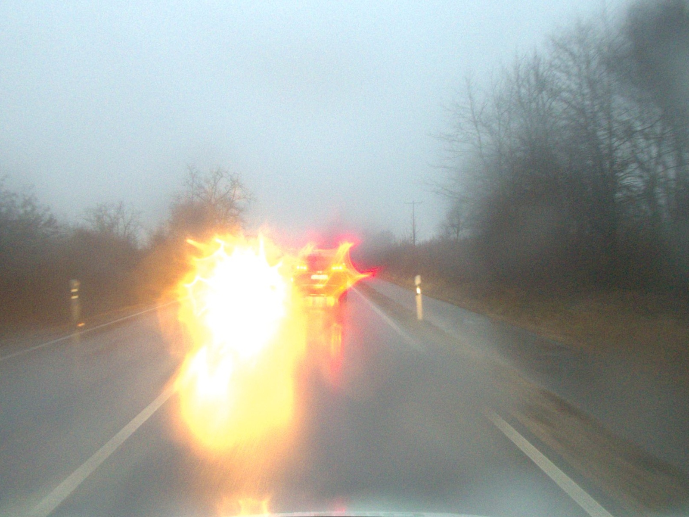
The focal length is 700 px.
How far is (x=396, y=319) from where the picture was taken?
674 inches

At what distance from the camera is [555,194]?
83.8 feet

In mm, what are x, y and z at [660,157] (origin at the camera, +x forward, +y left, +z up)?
(26933, -12171, 3693)

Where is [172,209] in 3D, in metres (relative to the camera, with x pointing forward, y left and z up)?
(50.35, 12.54, 3.43)

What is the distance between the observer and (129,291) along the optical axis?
111ft

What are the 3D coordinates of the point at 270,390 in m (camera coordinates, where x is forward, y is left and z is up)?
(7.89, 0.84, -1.43)

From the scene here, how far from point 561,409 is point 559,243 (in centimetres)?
2351

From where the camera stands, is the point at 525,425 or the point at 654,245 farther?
the point at 654,245

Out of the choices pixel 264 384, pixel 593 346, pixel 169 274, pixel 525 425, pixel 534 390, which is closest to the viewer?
pixel 525 425

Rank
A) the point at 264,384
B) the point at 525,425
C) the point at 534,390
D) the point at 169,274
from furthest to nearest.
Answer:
1. the point at 169,274
2. the point at 534,390
3. the point at 264,384
4. the point at 525,425

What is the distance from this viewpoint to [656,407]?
8221 mm

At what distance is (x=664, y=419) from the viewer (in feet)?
25.1

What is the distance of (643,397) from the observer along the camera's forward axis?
8.74 m

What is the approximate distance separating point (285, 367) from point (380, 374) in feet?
4.61

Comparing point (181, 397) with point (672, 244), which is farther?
point (672, 244)

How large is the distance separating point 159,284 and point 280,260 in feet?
65.7

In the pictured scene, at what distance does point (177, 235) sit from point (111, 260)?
746 inches

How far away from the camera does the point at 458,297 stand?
2698 centimetres

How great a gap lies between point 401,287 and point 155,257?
25.0 meters

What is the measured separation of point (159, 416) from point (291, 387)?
1.63 meters

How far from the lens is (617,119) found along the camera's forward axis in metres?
24.1

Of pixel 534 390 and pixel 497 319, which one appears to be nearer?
pixel 534 390

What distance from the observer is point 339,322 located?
20.8 meters
